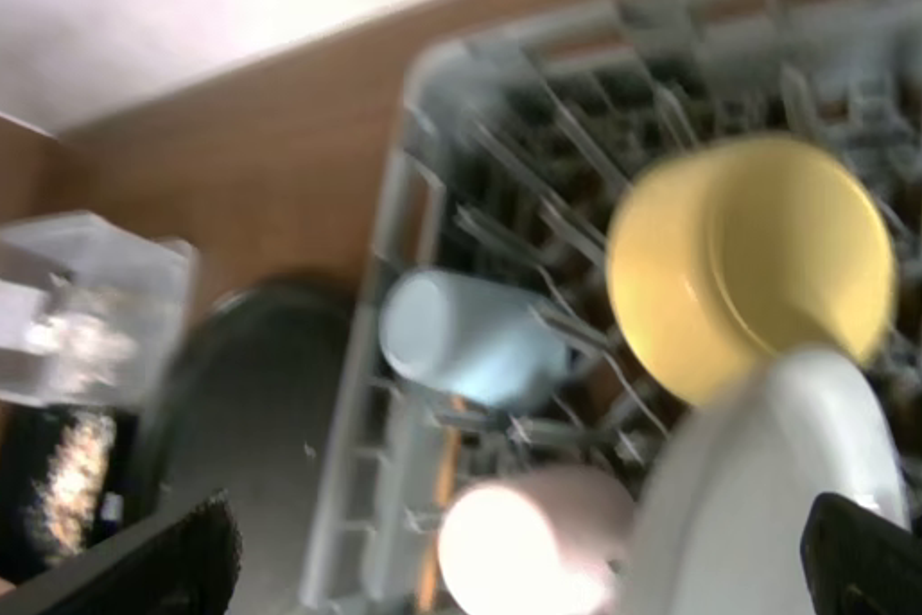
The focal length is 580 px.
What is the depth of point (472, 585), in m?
0.24
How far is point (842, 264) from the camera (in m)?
0.23
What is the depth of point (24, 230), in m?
0.66
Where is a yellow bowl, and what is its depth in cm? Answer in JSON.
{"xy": [752, 269], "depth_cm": 21.1}
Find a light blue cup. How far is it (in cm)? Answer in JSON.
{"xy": [469, 345], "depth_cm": 28.8}
